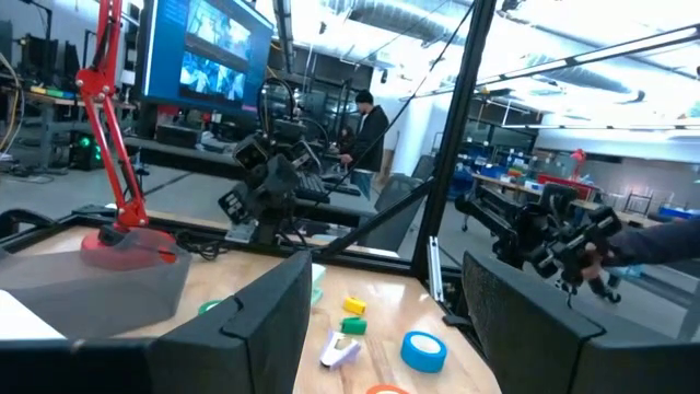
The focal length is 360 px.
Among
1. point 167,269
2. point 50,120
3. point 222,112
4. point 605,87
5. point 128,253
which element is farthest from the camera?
point 605,87

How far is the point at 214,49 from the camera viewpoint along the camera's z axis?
1189 mm

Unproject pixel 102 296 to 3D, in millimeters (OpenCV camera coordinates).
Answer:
(-270, 102, 378)

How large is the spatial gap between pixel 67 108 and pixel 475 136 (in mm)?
5389

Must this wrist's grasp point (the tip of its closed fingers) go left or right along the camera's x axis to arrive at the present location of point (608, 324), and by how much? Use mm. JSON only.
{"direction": "right", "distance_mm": 35}

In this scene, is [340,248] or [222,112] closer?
[340,248]

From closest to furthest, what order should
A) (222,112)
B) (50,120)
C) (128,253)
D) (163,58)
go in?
(128,253), (163,58), (222,112), (50,120)

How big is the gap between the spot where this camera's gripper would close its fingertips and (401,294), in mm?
632

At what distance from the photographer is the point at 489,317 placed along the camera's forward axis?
0.09 metres

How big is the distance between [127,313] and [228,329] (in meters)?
0.44

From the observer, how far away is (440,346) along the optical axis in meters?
0.50

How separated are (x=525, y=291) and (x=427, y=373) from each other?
0.45 m

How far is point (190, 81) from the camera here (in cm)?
110.8

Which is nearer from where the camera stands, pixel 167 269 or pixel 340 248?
pixel 167 269

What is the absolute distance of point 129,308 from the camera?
41.0cm

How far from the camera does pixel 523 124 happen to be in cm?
520.1

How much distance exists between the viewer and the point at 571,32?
3598 mm

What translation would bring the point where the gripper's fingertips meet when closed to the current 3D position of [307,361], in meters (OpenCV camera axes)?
(-0.066, 0.182, 0.332)

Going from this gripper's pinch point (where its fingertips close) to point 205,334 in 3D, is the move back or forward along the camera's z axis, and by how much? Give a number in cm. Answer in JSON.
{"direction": "back", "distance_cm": 5.0}

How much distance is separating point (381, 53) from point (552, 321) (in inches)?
214.20

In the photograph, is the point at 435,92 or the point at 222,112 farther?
the point at 435,92

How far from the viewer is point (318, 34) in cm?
487.8

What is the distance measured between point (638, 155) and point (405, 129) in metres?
3.09

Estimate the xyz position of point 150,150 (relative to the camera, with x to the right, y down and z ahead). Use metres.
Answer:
(-0.594, -0.148, 1.032)

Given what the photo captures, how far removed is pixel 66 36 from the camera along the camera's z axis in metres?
4.27

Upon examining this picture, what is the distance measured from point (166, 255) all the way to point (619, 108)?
5.91 metres

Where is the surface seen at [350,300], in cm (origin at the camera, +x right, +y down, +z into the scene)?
(-0.4, 16.8, 60.0)
